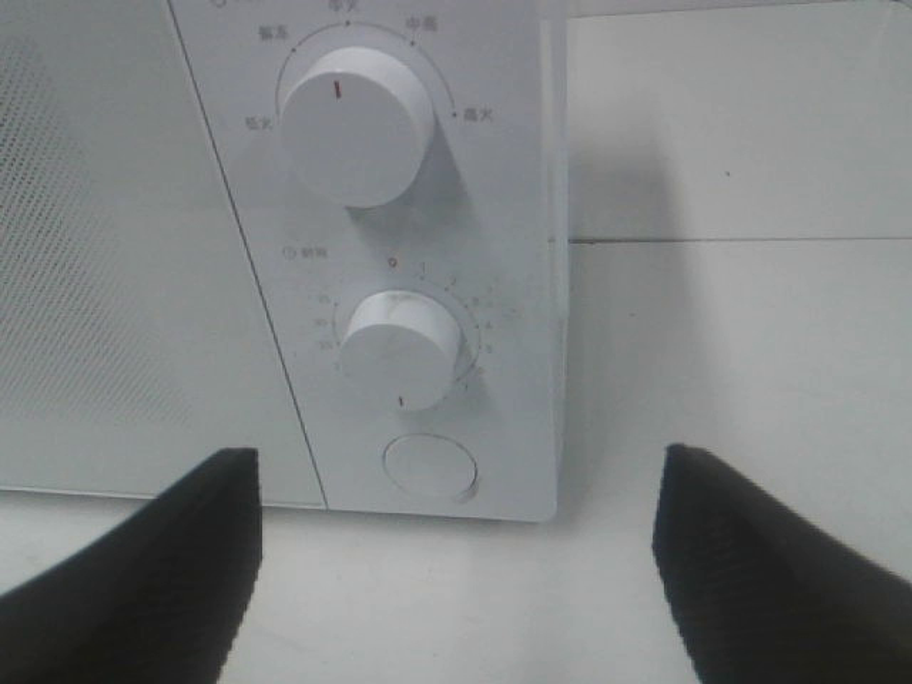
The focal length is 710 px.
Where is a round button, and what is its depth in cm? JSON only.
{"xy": [429, 466], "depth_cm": 27.4}
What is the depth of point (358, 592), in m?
0.28
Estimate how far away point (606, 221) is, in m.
0.52
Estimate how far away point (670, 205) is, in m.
0.54
